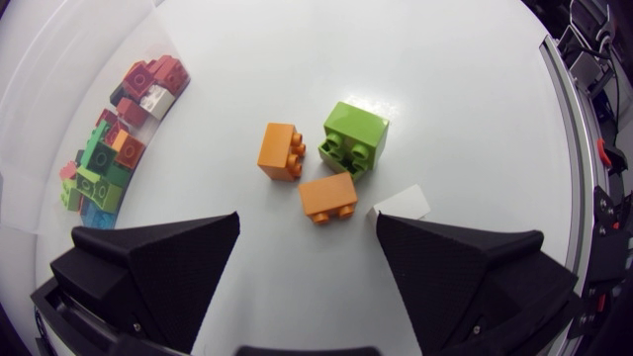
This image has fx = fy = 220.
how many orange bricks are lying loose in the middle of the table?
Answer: two orange bricks
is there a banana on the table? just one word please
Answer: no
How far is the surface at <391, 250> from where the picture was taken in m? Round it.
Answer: ~0.09 m
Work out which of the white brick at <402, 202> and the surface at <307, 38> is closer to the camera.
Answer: the white brick at <402, 202>
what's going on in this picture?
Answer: a black two-fingered gripper is over a white surface with a few loose toy bricks on it, and a clear container of mixed coloured bricks sits off to the left.
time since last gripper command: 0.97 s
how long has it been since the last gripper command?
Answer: it's been 0.97 s since the last gripper command.
